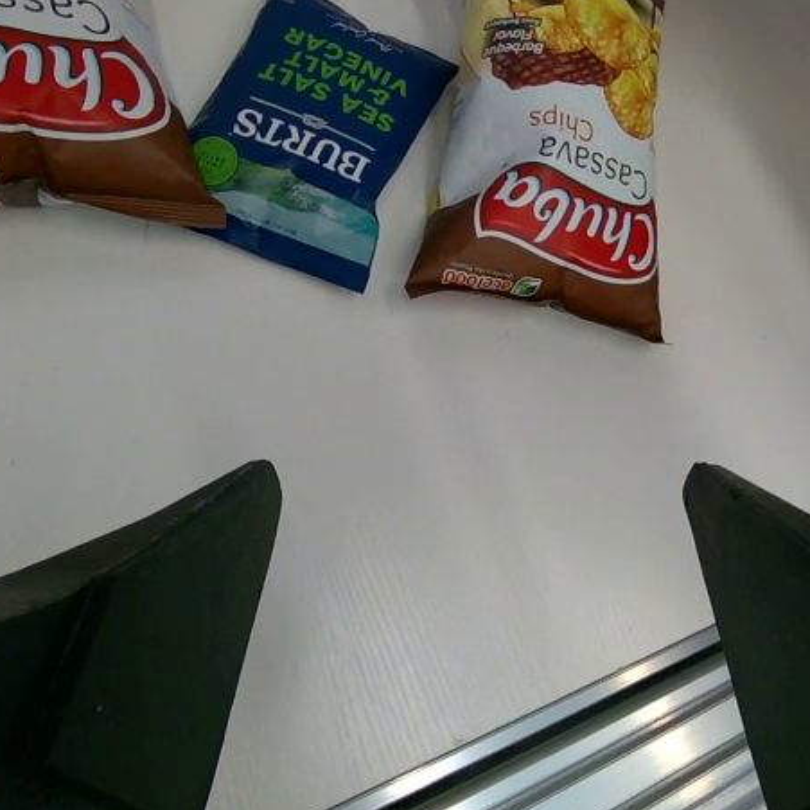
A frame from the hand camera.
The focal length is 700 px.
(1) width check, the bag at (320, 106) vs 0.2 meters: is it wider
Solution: no
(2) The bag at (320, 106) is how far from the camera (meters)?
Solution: 0.416 meters
